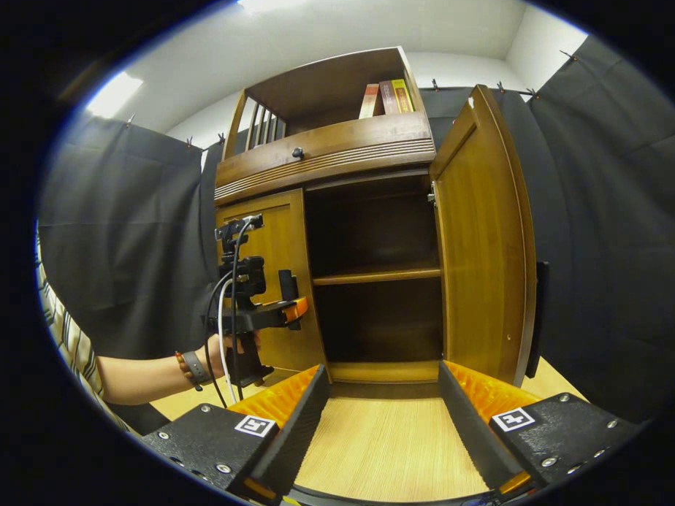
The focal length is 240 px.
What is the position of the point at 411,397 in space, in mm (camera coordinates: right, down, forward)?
(187, 456, 506)

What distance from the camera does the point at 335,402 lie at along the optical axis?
53.8 centimetres

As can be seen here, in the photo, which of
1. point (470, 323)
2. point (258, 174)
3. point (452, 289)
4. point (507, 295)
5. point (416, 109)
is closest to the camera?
point (507, 295)

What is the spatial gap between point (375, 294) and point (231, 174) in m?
0.693

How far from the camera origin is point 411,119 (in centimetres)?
41.8

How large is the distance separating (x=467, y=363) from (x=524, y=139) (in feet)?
3.564

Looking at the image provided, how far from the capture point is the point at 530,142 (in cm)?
66.4

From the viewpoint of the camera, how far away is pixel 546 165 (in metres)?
0.642

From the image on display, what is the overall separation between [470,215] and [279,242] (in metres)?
0.417

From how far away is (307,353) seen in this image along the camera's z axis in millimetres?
537

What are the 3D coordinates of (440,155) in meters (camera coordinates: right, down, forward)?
(0.154, -0.174, 0.309)

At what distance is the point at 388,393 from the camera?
54.8 centimetres

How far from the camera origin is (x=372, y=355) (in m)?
0.633

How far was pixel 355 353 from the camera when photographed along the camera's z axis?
0.667 metres

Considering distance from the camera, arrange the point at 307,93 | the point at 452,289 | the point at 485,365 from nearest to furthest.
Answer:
the point at 485,365 < the point at 452,289 < the point at 307,93

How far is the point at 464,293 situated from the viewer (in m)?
0.290

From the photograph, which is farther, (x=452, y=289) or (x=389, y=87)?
(x=389, y=87)

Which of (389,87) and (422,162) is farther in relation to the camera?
(389,87)

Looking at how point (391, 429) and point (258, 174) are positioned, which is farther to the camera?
point (258, 174)

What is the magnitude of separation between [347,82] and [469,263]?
86.0 centimetres

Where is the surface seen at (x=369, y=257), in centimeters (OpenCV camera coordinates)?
(11.9, 1.9, 86.9)

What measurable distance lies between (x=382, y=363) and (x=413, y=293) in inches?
14.39

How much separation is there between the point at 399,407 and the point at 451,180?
1.994 feet
